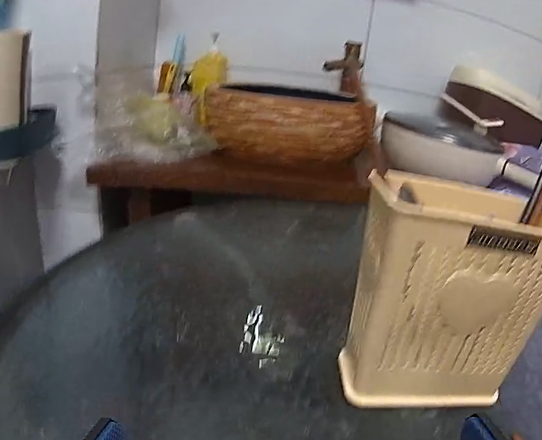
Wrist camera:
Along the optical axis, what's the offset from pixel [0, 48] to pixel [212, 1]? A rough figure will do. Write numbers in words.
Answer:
fifty-four centimetres
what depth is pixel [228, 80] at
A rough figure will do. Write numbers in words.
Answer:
one hundred sixteen centimetres
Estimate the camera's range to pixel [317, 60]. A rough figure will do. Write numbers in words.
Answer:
one hundred thirteen centimetres
